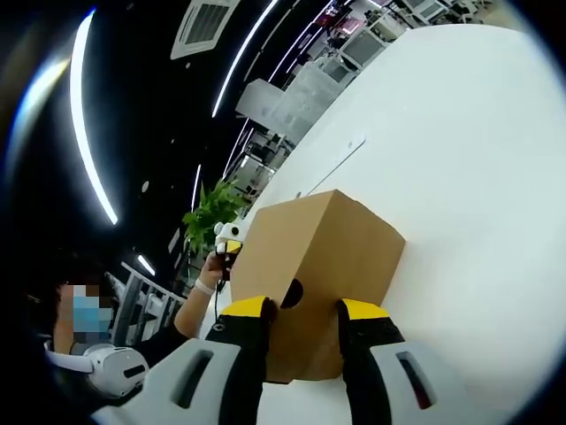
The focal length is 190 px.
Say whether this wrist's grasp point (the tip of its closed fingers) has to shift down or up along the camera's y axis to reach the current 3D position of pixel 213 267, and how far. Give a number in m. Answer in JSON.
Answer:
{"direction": "down", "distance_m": 0.085}

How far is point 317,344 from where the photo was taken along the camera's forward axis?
0.108 meters

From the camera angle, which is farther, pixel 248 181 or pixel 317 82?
pixel 248 181

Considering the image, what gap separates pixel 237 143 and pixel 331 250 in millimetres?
5758

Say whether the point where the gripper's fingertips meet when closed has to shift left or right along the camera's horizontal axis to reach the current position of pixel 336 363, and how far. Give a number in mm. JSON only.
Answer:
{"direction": "right", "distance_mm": 20}

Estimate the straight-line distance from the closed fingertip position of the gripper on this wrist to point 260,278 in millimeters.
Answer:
53

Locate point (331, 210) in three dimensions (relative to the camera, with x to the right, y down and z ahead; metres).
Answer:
(0.022, -0.003, 0.117)

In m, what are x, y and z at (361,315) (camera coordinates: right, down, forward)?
(0.035, 0.054, 0.085)

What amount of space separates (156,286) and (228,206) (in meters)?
1.897

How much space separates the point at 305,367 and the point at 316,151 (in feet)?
1.893

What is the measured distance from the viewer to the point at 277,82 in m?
4.687

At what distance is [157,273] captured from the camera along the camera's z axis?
3633mm

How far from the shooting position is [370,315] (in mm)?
84

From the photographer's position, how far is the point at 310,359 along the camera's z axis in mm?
101

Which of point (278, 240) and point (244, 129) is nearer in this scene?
point (278, 240)

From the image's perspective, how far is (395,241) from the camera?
0.139 metres

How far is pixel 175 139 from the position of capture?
2812 mm

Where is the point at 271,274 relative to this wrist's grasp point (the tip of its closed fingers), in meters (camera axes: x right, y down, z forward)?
(-0.030, -0.010, 0.011)

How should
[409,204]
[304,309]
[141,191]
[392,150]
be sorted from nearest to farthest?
[304,309] < [409,204] < [392,150] < [141,191]

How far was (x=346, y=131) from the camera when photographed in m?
0.428

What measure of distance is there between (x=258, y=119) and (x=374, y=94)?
5.342 metres

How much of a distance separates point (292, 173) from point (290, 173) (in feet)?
0.096

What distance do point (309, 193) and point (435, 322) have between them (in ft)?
1.294

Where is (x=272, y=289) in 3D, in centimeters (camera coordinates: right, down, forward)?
(-1.6, 5.1, 12.0)

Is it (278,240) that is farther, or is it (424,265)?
(278,240)

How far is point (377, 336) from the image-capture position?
66 millimetres

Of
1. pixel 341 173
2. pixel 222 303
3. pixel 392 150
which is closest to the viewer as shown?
pixel 392 150
